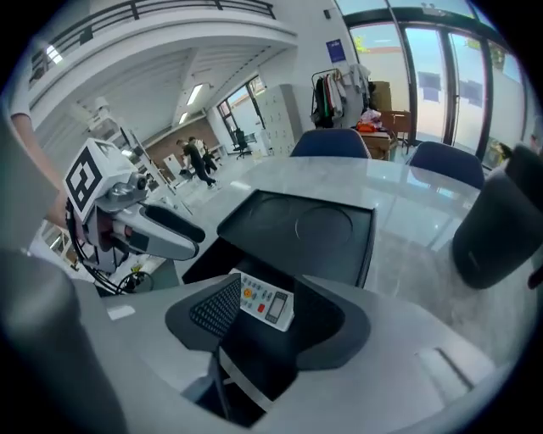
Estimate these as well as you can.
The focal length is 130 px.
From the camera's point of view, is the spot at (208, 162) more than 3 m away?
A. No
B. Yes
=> B.
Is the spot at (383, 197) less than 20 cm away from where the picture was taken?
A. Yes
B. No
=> B.
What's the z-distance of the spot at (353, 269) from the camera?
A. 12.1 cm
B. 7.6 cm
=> A.
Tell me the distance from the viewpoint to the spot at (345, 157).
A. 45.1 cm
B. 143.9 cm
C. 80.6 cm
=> A.
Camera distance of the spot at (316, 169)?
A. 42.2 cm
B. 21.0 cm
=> A.
